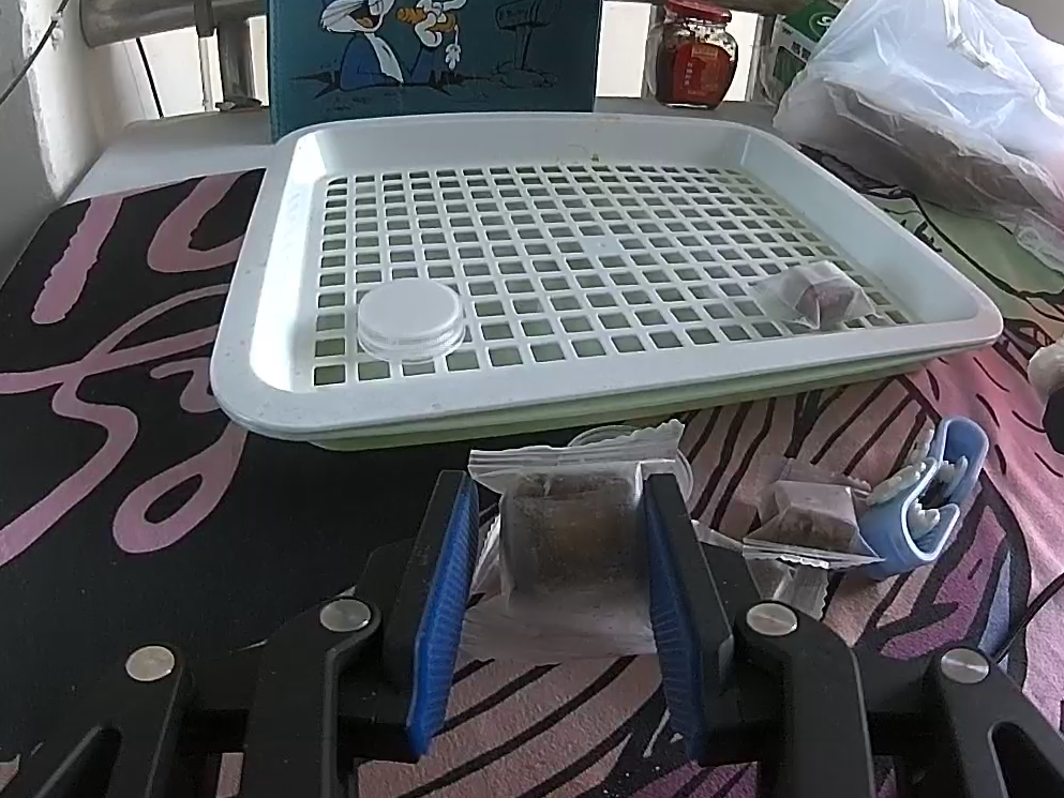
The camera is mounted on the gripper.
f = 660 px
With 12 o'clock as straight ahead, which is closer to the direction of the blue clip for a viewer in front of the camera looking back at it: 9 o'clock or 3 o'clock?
9 o'clock
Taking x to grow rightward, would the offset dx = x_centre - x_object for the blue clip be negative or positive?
Negative
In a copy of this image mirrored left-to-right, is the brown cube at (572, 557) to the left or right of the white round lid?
Left
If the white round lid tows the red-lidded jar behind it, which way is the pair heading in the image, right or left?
Left
